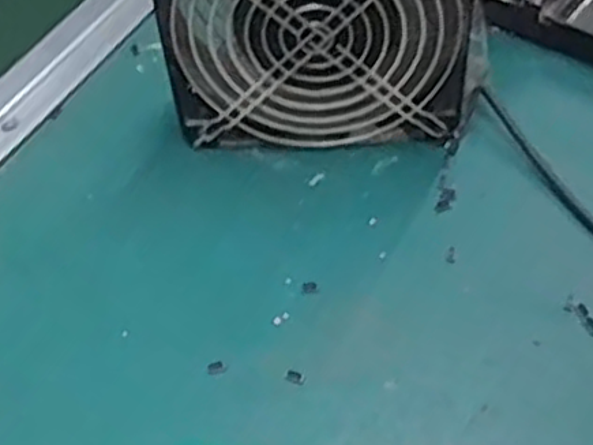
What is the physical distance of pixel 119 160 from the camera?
49.0cm

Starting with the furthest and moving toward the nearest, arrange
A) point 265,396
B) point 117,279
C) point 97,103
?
point 97,103, point 117,279, point 265,396

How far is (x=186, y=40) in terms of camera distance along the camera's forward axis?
444 millimetres

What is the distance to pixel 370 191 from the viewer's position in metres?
0.471

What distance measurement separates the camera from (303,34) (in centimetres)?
43.8

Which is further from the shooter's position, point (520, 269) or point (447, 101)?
point (447, 101)

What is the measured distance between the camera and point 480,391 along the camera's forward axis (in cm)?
38.9

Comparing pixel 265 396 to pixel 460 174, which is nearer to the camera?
pixel 265 396

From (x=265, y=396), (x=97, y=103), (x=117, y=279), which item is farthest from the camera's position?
(x=97, y=103)

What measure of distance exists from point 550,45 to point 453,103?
10.2 centimetres

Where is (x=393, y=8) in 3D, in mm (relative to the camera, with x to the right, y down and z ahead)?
(46, -99, 429)

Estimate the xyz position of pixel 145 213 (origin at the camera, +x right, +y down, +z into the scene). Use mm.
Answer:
(-77, -4, 464)

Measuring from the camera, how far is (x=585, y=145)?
480 millimetres

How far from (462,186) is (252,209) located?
0.110 m

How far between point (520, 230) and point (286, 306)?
0.408 ft

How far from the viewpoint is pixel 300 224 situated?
46.0 cm

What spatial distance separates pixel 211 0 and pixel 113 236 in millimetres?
125

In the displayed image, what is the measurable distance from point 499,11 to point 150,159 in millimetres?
229

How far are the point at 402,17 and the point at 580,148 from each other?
0.411ft

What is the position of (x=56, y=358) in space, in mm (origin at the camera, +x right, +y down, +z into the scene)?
(-110, 63, 412)

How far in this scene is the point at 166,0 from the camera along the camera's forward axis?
0.428 metres

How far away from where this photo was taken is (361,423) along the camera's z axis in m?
0.383
